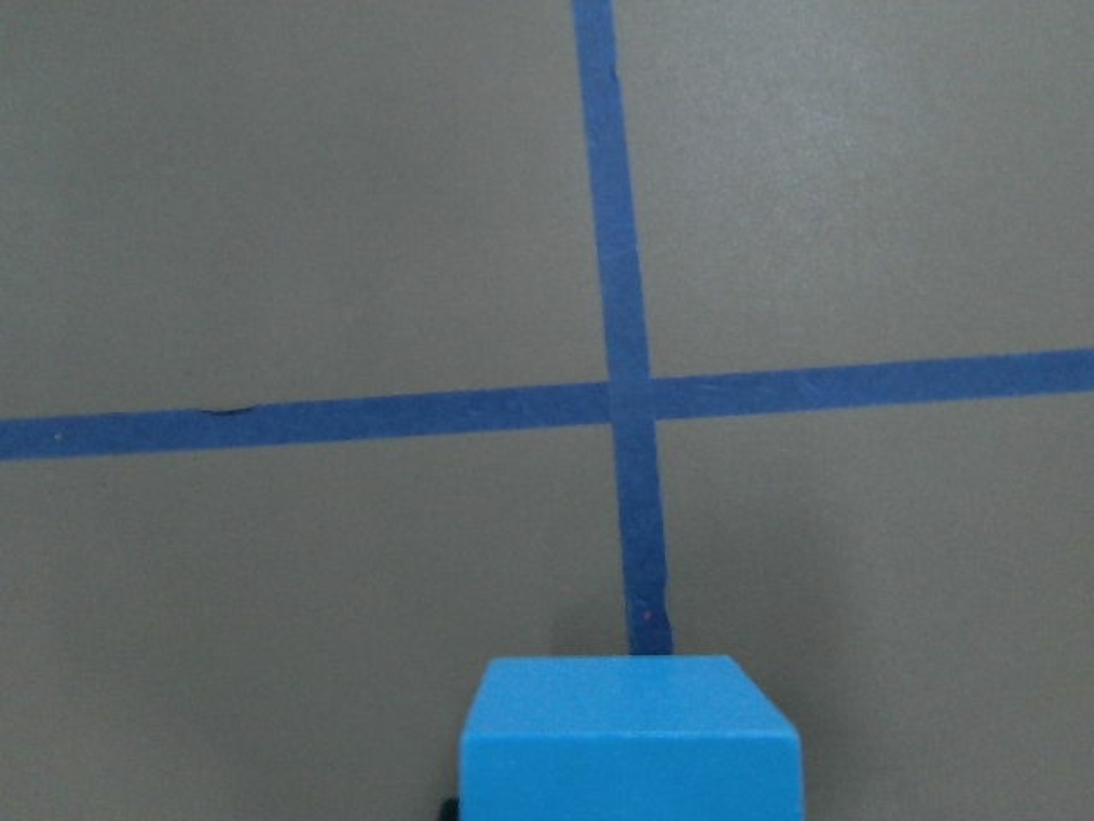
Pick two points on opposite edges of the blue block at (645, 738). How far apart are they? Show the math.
Real span ≈ 4.8 cm
Endpoints: (462, 738), (797, 738)
Apparent span = 797 - 462 = 335 px
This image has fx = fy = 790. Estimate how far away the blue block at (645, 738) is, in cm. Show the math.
Distance from the camera = focal length · real span / apparent span = 790 · 4.8 / 335 = 11.3 cm
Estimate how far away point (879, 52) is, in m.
0.20
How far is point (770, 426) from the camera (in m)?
0.18
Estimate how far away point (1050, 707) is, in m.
0.17
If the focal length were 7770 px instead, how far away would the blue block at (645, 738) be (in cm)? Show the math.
Distance from the camera = focal length · real span / apparent span = 7770 · 4.8 / 335 = 111.3 cm
